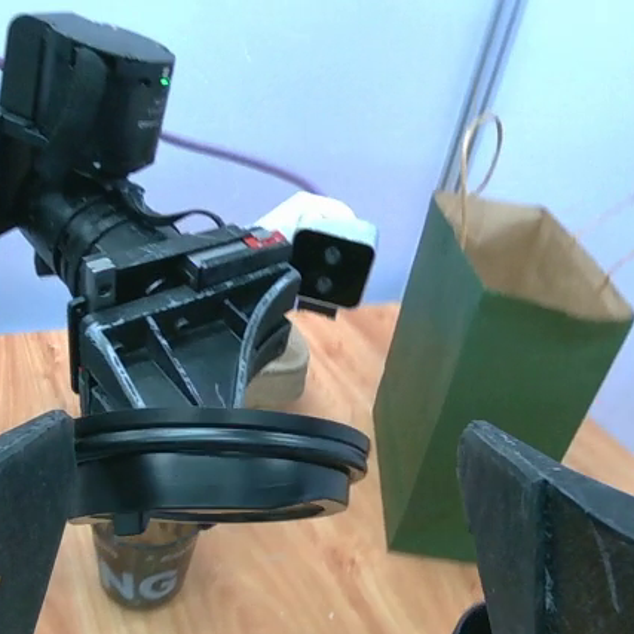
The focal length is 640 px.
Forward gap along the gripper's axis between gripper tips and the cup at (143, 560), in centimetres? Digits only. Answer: 8.7
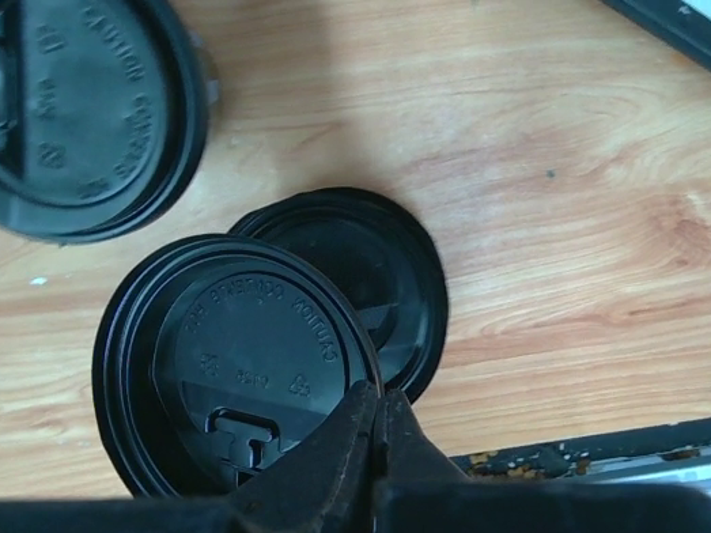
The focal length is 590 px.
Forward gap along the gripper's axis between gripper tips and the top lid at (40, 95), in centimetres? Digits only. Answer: 7.0
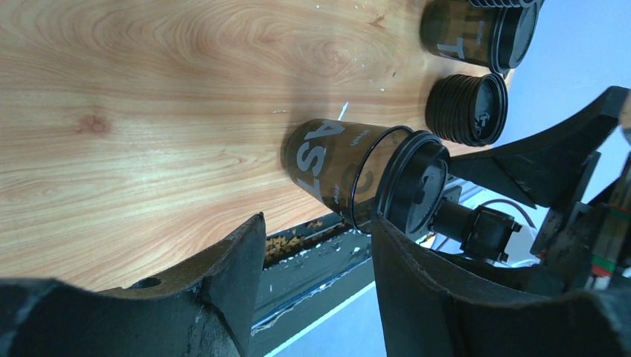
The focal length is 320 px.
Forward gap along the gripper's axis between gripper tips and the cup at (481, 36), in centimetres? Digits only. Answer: 23.3
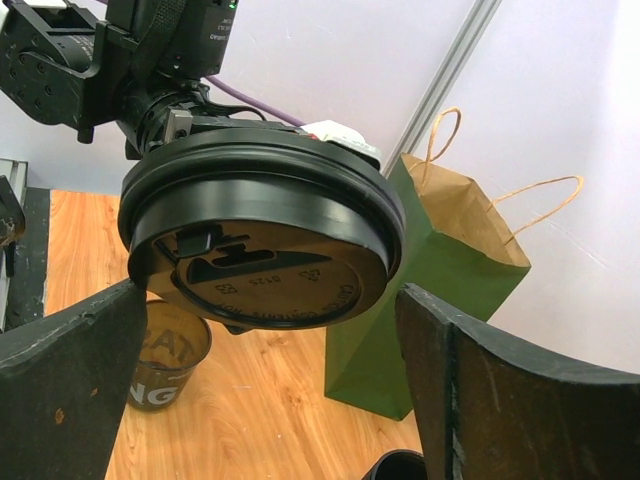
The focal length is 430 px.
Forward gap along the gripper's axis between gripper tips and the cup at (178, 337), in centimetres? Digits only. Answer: 13.5
